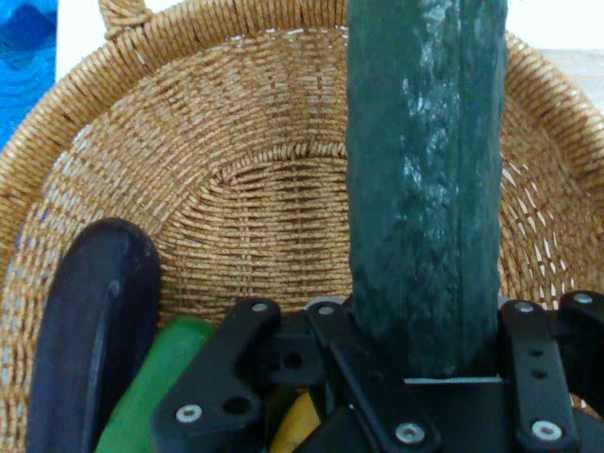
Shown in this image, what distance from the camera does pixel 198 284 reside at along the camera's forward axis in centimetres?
27.6

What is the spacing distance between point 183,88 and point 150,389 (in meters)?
0.131

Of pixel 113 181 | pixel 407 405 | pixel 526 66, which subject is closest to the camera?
pixel 407 405

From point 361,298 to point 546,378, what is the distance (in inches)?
1.71

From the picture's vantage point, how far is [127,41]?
9.17 inches

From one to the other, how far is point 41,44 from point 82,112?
0.239m

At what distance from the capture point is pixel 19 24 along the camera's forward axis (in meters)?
0.435

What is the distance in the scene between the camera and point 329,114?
271mm

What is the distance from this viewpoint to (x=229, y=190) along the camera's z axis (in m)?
0.280

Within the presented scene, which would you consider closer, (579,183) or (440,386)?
(440,386)

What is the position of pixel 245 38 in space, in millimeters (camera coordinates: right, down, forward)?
(-24, -80, 244)

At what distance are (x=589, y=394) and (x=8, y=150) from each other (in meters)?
0.225

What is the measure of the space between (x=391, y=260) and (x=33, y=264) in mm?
190

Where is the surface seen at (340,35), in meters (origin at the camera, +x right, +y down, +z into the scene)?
(0.016, -0.080, 0.241)

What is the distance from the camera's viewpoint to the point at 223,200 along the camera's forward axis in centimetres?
28.1

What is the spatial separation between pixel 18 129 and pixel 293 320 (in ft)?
0.507

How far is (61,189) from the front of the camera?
25.7 centimetres

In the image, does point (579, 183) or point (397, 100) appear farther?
point (579, 183)

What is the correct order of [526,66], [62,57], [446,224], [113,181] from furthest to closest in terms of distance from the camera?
[62,57]
[113,181]
[526,66]
[446,224]

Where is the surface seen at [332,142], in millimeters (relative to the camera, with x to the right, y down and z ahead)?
(14, -40, 274)

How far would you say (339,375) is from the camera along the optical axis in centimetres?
11.7

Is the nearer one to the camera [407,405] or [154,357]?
[407,405]

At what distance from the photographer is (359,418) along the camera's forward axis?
4.07 inches
